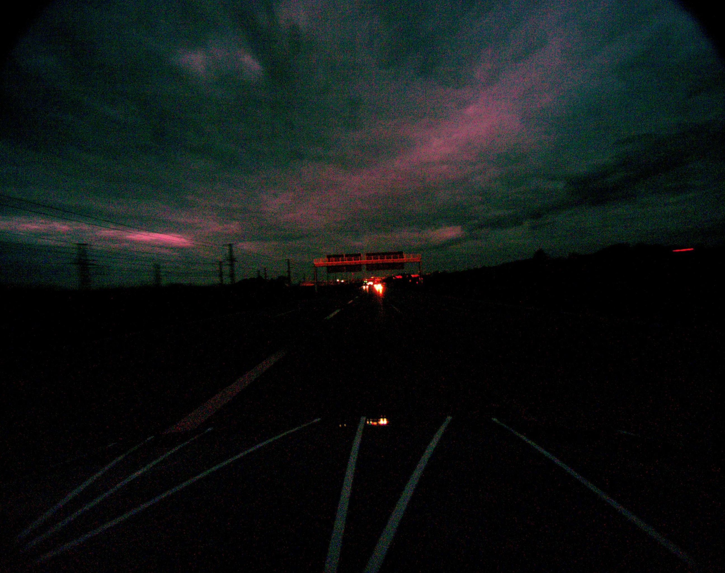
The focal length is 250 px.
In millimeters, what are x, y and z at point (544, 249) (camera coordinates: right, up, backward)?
(50384, 10983, -71090)

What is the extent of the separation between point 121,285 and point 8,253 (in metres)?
18.2

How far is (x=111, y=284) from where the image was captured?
17.6 meters

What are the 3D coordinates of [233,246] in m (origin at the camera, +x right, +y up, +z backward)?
(-29.73, 9.61, -57.82)

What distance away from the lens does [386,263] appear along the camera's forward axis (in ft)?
194

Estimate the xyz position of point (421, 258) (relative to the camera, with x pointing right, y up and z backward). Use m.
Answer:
(13.33, 7.14, -58.87)

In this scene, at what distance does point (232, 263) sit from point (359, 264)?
28.8m

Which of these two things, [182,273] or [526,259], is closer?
[182,273]

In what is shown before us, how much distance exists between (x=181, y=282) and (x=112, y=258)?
17.6 metres

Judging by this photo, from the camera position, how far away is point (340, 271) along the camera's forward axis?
199 feet

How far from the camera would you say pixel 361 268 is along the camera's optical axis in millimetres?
57321

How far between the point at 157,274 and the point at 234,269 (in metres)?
14.7

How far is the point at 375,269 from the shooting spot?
2385 inches

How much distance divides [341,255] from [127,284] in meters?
46.0

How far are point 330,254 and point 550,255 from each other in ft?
165

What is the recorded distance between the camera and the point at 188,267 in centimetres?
4927

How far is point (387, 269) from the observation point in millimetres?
60499

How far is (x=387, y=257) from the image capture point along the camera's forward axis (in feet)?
197

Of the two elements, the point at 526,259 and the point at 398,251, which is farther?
the point at 526,259

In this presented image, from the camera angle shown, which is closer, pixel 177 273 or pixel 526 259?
pixel 177 273

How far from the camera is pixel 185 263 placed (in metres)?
42.4
